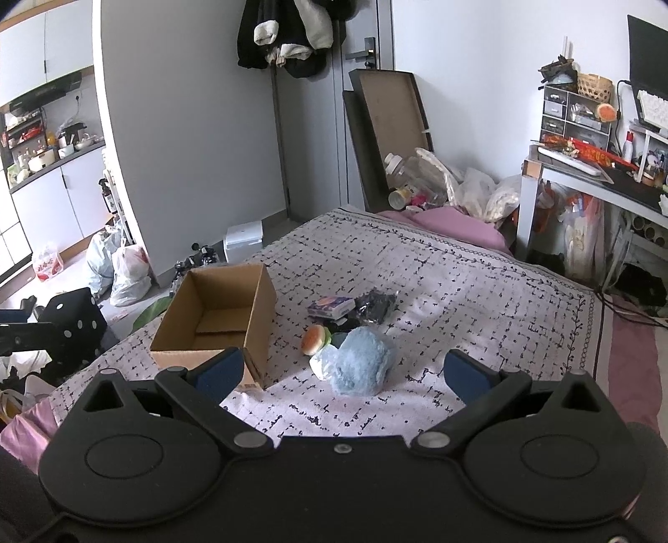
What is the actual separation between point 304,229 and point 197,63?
110.9cm

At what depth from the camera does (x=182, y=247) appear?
1.480 metres

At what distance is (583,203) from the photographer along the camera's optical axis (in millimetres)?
718

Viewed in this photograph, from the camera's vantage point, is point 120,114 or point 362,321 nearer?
point 362,321

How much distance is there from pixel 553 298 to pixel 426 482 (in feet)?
2.046

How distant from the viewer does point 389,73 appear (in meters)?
0.938

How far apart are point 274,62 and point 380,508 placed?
1611 mm

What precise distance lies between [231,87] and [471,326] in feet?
5.096

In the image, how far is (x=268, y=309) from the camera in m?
0.507

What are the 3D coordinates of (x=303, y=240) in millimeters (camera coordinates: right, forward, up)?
(-96, 761, 86)

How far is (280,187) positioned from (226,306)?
141.1 cm

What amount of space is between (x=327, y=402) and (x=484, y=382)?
332 millimetres

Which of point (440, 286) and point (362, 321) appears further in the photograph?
point (440, 286)

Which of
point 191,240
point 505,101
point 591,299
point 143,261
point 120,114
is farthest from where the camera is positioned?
point 191,240

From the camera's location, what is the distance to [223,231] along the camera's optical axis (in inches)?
64.67

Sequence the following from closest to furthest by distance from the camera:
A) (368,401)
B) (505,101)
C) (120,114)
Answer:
(368,401) < (505,101) < (120,114)

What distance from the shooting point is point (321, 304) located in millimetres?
539

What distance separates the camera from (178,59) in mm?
1030

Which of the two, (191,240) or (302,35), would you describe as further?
(191,240)

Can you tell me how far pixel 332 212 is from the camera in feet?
2.896

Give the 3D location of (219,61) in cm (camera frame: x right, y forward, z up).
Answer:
(-61.1, 118.7, 106.0)

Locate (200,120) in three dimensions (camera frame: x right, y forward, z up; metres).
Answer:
(-0.697, 1.279, 0.762)

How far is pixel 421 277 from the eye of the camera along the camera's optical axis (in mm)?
617
